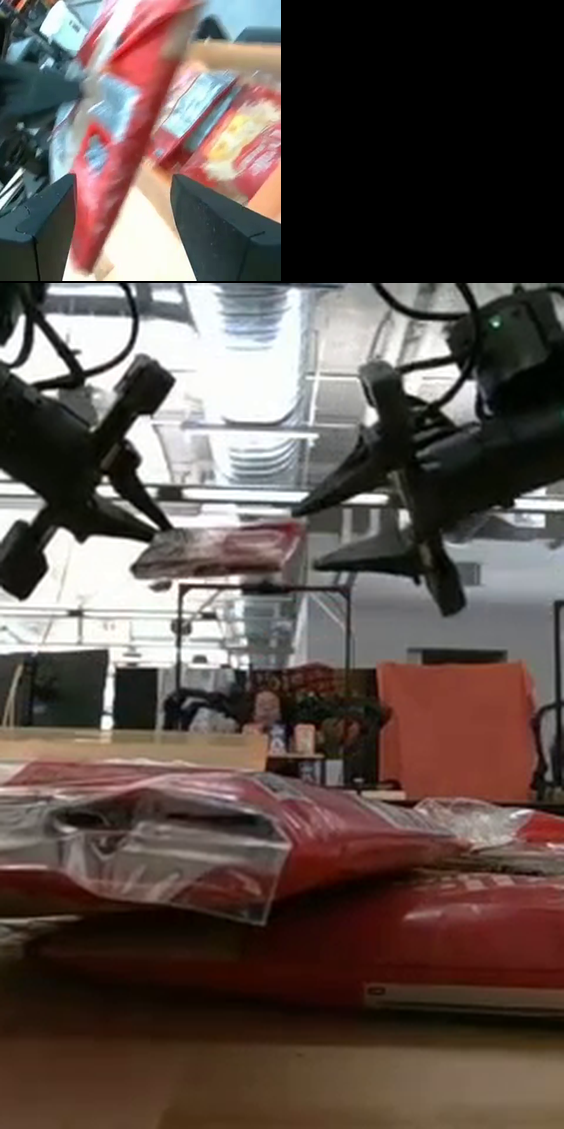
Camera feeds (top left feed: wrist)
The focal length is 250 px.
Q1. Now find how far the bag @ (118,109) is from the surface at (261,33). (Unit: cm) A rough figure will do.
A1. Around 83 cm.

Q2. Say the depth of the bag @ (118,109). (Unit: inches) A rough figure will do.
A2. 6 in from the camera.

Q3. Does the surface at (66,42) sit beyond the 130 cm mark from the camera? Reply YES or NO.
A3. YES.

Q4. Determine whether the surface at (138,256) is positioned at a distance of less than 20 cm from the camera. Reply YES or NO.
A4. NO.

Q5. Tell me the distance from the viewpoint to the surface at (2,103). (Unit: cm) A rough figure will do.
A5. 19 cm.

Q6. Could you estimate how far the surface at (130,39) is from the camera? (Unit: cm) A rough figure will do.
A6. The surface at (130,39) sits about 14 cm away.

